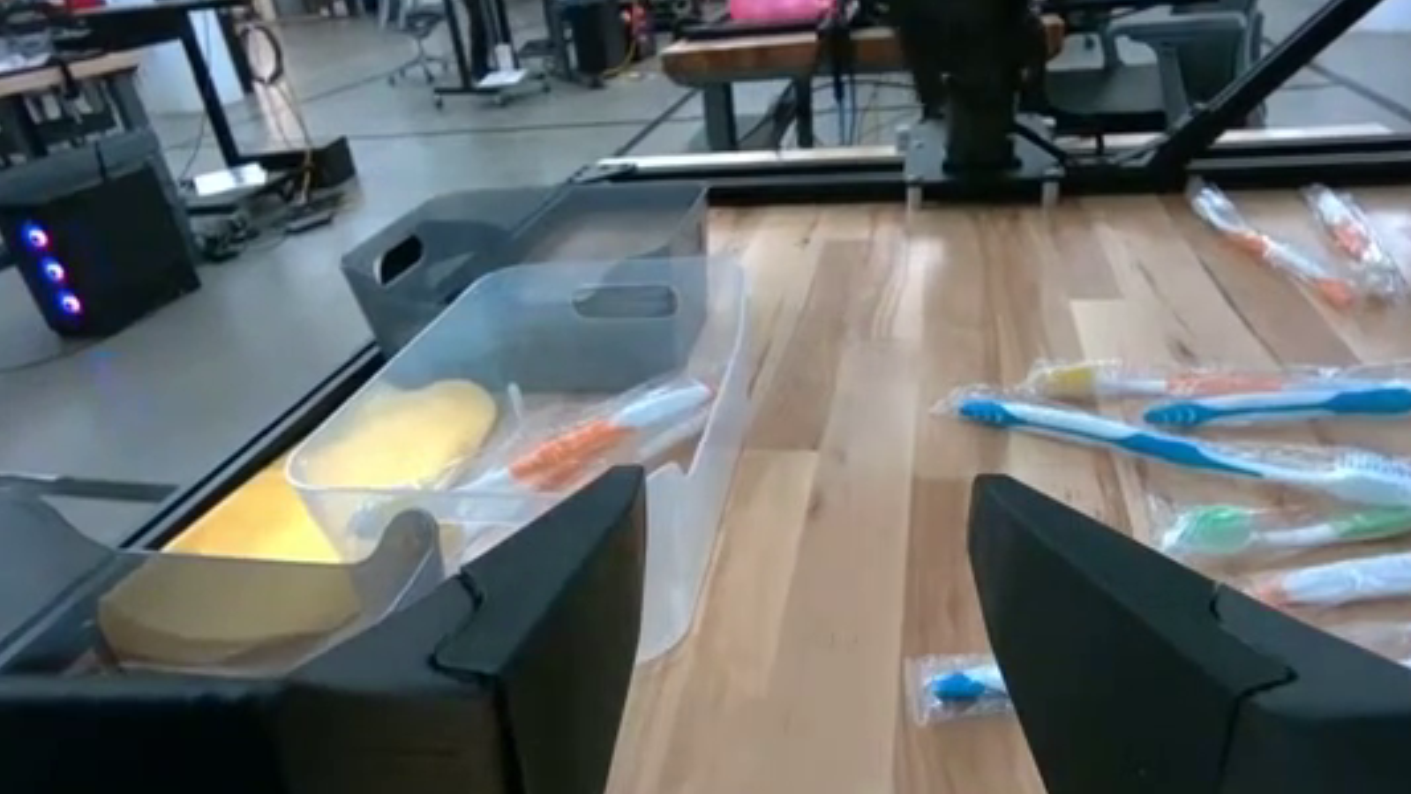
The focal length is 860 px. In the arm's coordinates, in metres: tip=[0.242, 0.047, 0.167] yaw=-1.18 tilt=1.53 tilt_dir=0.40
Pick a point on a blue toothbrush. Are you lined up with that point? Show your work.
Blue toothbrush: pixel (1375, 483)
Going straight down, the gripper lands: below the image
Error right in the image ≈ 0.220 m
Error up in the image ≈ 0.193 m
Image right, in the arm's axes = (cos(yaw), sin(yaw)) = (cos(-1.18), sin(-1.18)) = (0.381, -0.925)
Image up, in the arm's axes = (-sin(yaw), cos(yaw)) = (0.925, 0.381)
Move = error right × image right + error up × image up = 0.220 × (0.381, -0.925) + 0.193 × (0.925, 0.381) = (0.262, -0.130) m
New position = tip + move = (0.242, 0.047) + (0.262, -0.130) = (0.504, -0.083) m
Length of the move = √(0.262² + (-0.130)²) = 0.292 m
Lined up (within 0.02 m)? 0.292 ≥ 0.02, so no
